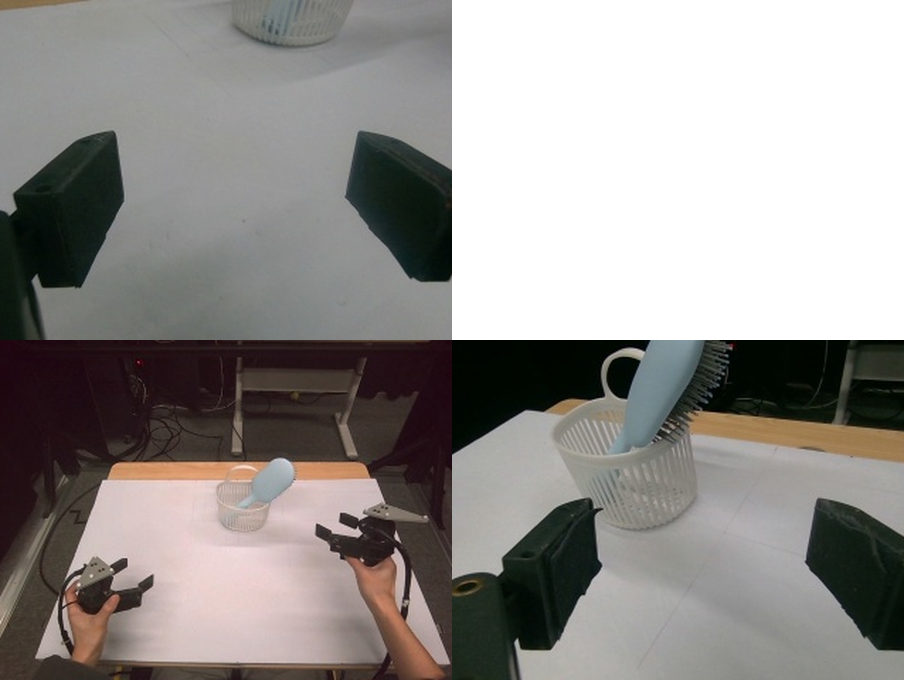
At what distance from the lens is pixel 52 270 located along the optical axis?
2.94 inches

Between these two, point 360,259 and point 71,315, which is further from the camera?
point 360,259

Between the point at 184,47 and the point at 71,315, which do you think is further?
the point at 184,47

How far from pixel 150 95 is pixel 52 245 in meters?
0.18

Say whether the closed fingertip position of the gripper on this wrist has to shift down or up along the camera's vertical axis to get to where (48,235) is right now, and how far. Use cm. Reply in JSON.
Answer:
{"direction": "down", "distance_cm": 2.0}

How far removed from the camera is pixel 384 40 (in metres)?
0.36

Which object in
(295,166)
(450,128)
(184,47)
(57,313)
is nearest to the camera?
(57,313)

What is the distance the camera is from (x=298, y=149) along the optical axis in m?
0.21

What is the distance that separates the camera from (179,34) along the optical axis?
12.27 inches

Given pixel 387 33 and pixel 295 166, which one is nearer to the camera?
pixel 295 166

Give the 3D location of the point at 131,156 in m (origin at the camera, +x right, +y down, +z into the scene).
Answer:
(-0.060, -0.008, 0.193)

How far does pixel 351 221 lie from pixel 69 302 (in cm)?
15.1

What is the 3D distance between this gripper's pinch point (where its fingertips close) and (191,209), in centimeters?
7.3

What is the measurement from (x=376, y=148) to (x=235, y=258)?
9.1cm

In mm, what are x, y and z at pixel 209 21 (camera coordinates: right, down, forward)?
(-18, -164, 340)

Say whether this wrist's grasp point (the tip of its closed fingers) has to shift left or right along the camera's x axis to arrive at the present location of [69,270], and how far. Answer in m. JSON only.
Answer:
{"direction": "left", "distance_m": 0.041}

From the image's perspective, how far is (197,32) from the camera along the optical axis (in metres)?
0.32

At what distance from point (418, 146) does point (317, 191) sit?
0.10 m

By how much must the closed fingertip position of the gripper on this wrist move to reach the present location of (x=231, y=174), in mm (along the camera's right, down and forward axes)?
(0, 8, 84)

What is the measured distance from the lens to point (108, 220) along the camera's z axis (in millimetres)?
96

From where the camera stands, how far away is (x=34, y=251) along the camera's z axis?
7.2cm

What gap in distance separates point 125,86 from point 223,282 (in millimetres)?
172

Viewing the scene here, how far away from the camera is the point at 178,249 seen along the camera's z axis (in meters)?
0.15

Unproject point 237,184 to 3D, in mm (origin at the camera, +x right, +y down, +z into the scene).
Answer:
(7, 9, 187)

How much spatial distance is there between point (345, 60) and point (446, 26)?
217 millimetres

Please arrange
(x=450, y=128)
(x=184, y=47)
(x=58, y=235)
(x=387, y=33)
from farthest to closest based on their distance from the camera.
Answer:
1. (x=387, y=33)
2. (x=184, y=47)
3. (x=450, y=128)
4. (x=58, y=235)

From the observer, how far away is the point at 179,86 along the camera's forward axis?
0.25m
